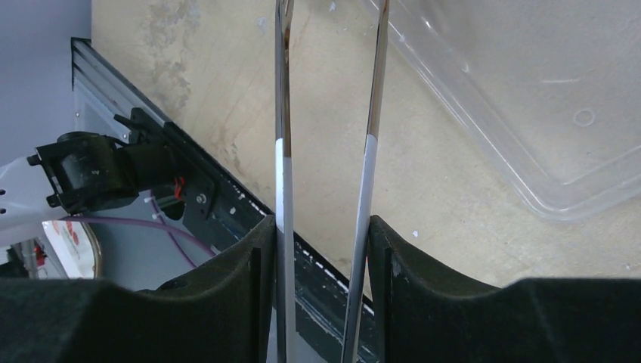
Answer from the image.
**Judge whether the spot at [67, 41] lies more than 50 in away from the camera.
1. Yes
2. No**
2

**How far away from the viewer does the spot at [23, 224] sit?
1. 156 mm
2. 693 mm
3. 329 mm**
3

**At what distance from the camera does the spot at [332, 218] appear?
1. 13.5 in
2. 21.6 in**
1

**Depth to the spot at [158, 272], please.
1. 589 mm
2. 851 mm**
1

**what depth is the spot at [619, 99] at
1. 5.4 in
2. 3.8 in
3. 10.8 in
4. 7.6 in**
4

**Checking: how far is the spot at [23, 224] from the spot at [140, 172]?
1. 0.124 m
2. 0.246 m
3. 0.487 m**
1

